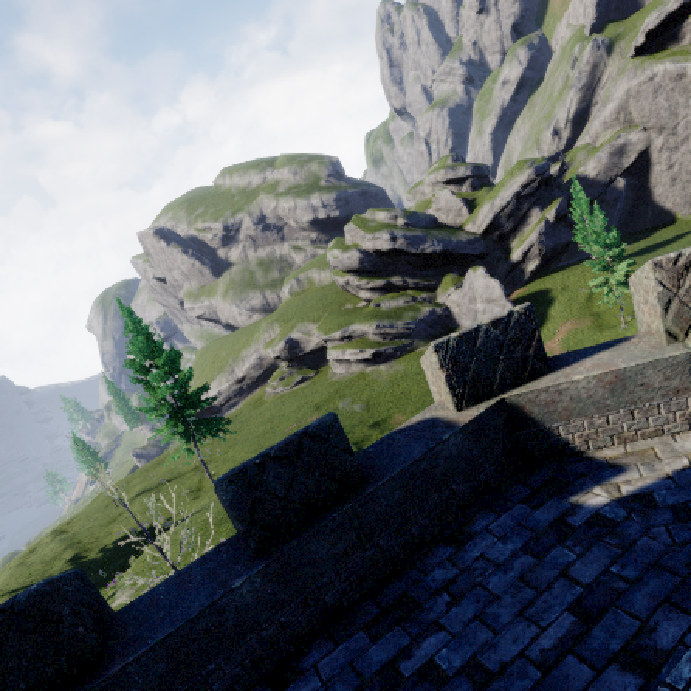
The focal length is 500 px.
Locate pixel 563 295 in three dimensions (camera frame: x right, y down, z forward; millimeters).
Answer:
(24210, -5490, 53366)

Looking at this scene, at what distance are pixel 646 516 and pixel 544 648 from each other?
1803 mm

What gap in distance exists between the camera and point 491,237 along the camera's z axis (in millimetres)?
60592

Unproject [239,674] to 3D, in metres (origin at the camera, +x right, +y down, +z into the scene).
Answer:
(-1.01, 3.16, 4.64)

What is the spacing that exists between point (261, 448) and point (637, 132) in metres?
57.0

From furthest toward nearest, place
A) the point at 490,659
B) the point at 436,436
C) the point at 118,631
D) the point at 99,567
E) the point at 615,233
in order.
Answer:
1. the point at 615,233
2. the point at 99,567
3. the point at 436,436
4. the point at 118,631
5. the point at 490,659

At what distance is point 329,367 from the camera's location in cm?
6242

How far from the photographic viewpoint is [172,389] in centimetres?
3425

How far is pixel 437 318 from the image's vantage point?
57958mm

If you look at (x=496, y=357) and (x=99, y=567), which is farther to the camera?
(x=99, y=567)

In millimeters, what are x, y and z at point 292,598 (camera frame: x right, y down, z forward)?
(-521, 2535, 4837)

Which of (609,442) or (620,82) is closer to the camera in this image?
(609,442)

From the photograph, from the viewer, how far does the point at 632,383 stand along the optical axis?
5516mm

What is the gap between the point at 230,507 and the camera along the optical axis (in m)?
4.78

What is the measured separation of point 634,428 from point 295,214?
79.0 meters

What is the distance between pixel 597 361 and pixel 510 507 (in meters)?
2.10

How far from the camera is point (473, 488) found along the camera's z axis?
588 centimetres

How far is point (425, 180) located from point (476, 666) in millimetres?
72152

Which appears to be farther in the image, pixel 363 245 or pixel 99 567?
pixel 363 245

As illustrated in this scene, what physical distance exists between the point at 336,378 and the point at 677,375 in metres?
51.5

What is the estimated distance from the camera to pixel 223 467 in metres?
45.7

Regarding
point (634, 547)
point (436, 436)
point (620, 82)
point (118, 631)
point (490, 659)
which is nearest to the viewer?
point (490, 659)

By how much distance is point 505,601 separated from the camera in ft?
14.3
